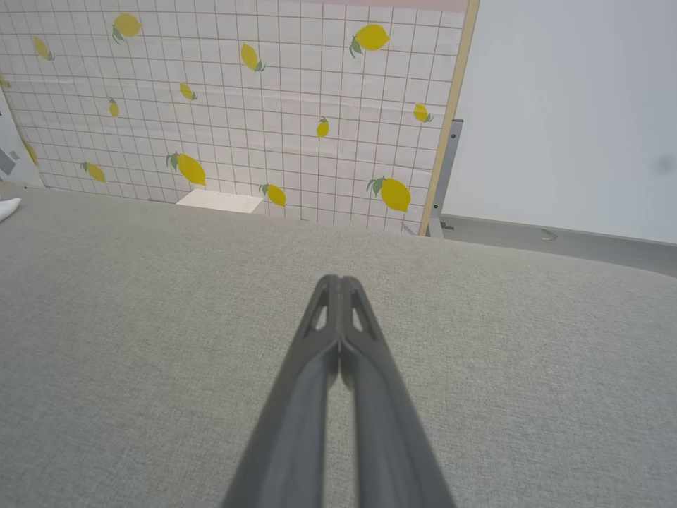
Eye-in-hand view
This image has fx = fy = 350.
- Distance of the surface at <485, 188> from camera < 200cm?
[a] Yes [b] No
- [a]
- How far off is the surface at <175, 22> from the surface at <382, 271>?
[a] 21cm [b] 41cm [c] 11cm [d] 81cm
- [d]
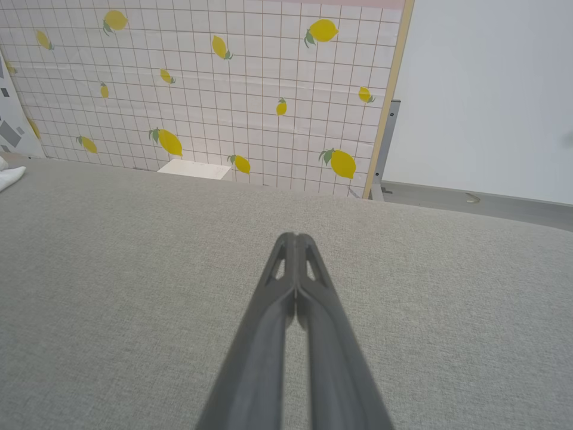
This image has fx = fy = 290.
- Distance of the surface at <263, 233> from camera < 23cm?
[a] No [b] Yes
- [a]
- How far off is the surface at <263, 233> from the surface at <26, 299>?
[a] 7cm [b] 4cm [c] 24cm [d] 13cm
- [c]
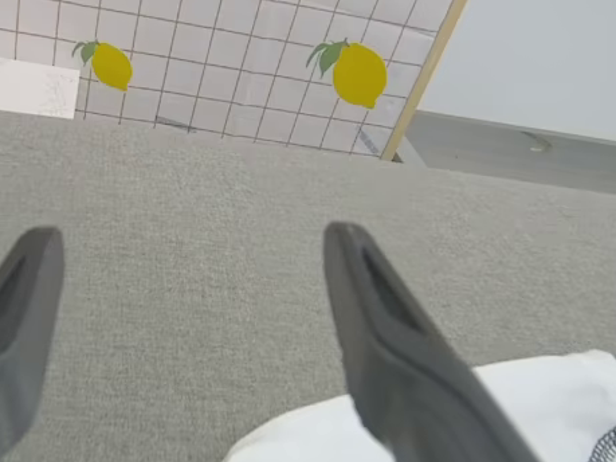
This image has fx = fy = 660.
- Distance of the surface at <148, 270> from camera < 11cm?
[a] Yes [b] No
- [b]
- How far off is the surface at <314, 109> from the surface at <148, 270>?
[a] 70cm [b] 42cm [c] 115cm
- [a]
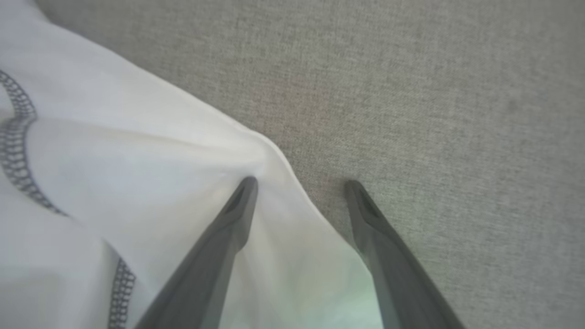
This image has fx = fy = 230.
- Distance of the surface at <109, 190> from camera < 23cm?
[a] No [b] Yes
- [b]
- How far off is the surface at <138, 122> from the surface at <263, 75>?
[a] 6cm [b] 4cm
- [a]
